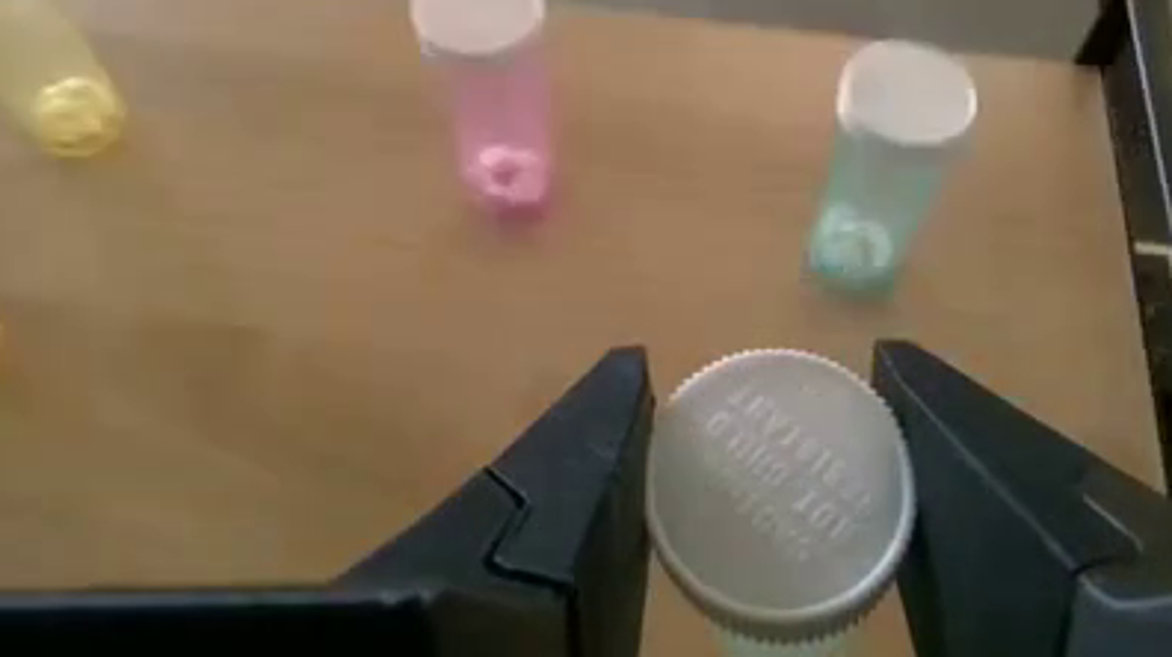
Swiping on a touchscreen showing this image from the white cap at (904,99) straight over to the pink bottle at (475,7), would the swipe go left or right?

left

If the white cap at (904,99) had been mistakenly moved to exactly where the pink bottle at (475,7) is, which way would it need to go back in the image, left or right?

right

